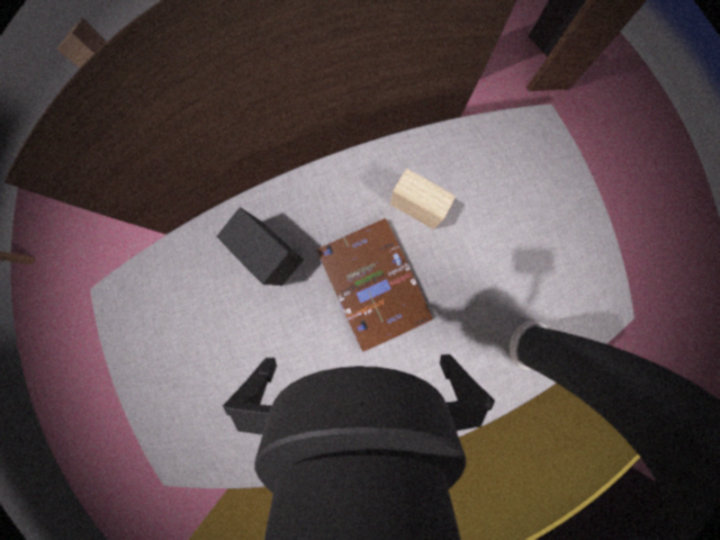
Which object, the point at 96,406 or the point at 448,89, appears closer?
the point at 448,89

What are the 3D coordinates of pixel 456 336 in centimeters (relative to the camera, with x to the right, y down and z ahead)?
(16.4, 11.4, 42.5)

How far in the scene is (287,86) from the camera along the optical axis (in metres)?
0.518

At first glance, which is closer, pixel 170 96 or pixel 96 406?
pixel 170 96

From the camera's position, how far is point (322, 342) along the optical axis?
433 mm

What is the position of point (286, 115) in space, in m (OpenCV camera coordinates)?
(-0.200, -0.421, 0.623)

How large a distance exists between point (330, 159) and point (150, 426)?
29.39 inches

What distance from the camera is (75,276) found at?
1.181 m

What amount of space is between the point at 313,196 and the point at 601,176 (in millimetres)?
1760

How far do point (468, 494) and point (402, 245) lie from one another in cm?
55.5

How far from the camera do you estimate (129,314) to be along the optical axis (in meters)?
0.452

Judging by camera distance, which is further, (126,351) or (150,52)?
(126,351)

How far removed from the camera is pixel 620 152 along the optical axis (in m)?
1.104

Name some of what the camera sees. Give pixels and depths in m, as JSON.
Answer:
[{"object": "block", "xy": [421, 199], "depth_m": 0.378}, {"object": "box", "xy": [259, 249], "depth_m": 0.358}, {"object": "book", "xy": [374, 285], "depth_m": 0.422}]

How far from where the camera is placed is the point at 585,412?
1.430 ft

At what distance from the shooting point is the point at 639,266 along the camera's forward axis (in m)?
1.041

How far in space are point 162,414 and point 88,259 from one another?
5.571 feet

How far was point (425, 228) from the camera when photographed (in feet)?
1.449
